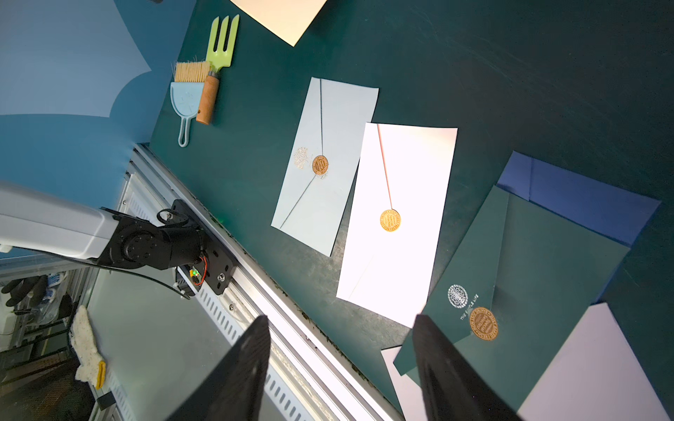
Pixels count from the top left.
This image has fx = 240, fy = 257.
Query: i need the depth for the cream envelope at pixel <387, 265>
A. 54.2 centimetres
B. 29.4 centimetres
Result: B.
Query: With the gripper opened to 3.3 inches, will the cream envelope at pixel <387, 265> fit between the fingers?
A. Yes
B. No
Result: B.
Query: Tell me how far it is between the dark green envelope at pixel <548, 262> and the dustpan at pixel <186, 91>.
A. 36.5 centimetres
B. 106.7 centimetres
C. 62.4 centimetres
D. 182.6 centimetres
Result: C.
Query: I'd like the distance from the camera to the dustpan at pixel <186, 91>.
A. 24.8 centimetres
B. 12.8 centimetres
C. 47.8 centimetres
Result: C.
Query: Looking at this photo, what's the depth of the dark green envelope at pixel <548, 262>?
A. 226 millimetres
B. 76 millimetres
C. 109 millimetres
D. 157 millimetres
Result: A.
